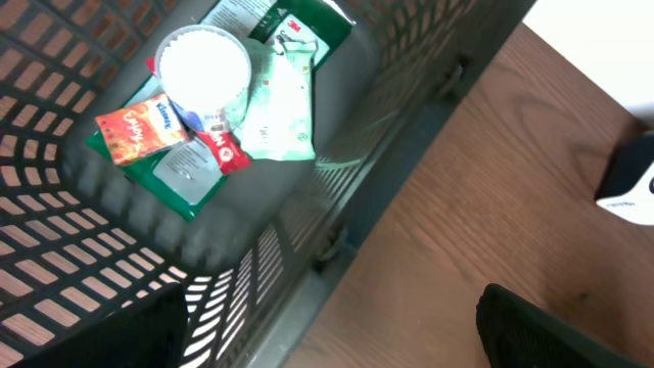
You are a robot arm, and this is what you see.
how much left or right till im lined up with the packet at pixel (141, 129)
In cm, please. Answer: 19.1 cm left
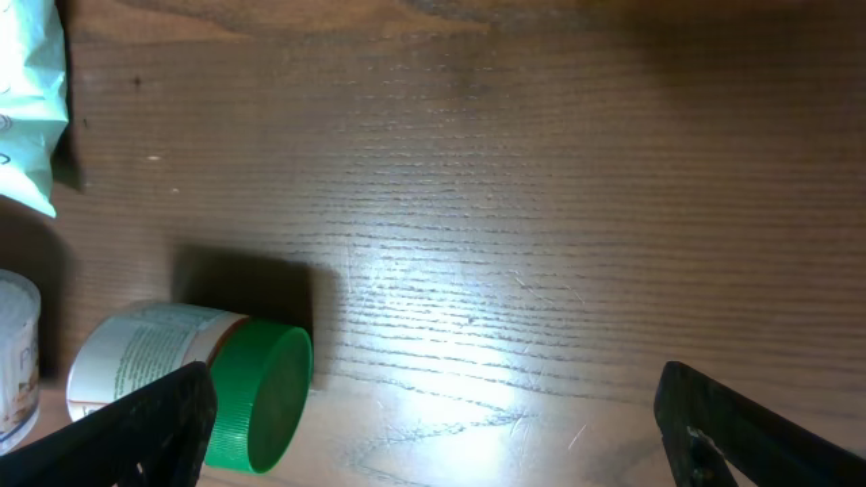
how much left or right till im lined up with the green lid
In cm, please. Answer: 7.0 cm left
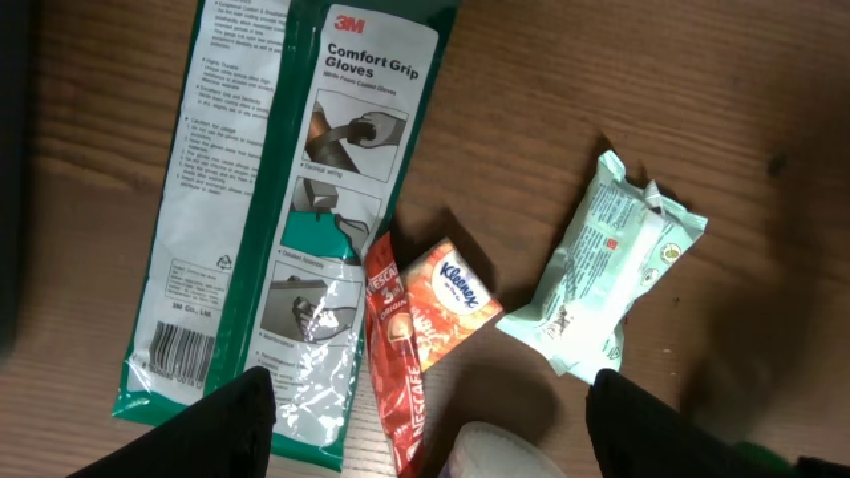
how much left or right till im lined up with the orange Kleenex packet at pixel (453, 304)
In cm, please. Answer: 1.5 cm right
